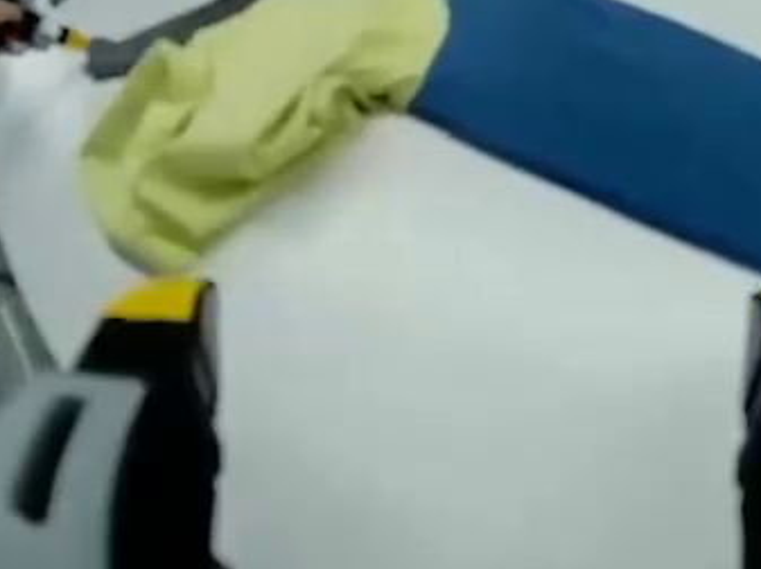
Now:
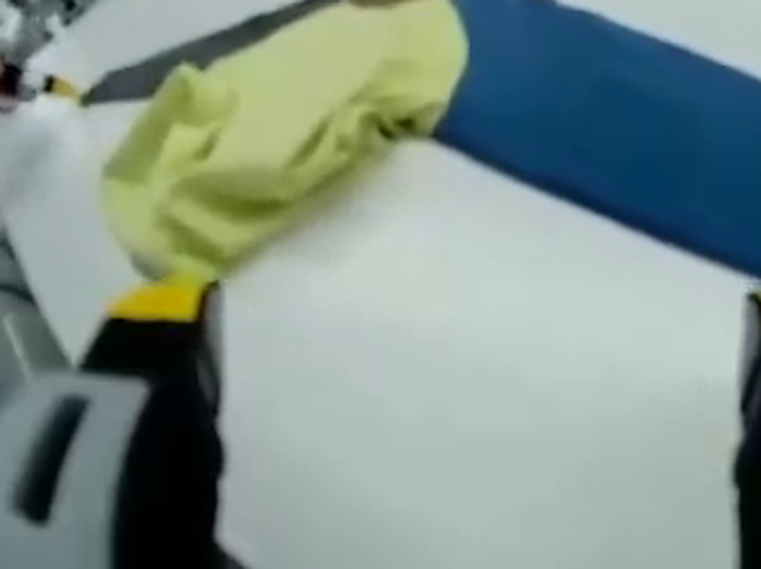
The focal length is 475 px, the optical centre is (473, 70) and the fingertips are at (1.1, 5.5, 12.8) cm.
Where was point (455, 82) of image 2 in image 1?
[433, 54]
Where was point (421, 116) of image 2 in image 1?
[397, 90]
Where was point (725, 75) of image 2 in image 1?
[717, 50]
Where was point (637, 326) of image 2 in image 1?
[627, 315]
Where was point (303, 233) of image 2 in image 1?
[276, 211]
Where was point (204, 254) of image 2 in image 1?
[178, 235]
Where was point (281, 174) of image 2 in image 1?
[252, 151]
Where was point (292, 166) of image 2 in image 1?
[262, 143]
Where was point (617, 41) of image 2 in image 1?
[604, 13]
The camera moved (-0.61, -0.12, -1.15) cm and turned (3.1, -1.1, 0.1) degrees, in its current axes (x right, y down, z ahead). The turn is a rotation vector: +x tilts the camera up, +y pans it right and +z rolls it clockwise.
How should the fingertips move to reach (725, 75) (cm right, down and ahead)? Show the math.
Same point in image 1: (717, 50)
Lens distortion: too large to triangulate
Depth by eye ≈ 23.8 cm
Right of the camera ≈ 14.0 cm
Down from the camera ≈ 0.3 cm
Offset = (right, down, depth) - fingertips = (14.0, 0.3, 23.8) - (1.1, 5.5, 12.8) = (12.9, -5.2, 11.0) cm
Is that point where the fingertips would close? no
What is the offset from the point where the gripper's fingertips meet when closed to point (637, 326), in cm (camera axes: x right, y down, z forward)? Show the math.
Same point in image 1: (627, 315)
Lens distortion: too large to triangulate
Depth by eye ≈ 14.6 cm
Right of the camera ≈ 5.9 cm
Down from the camera ≈ 9.2 cm
Offset = (right, down, depth) - fingertips = (5.9, 9.2, 14.6) - (1.1, 5.5, 12.8) = (4.8, 3.7, 1.8) cm
Is that point where the fingertips would close? no
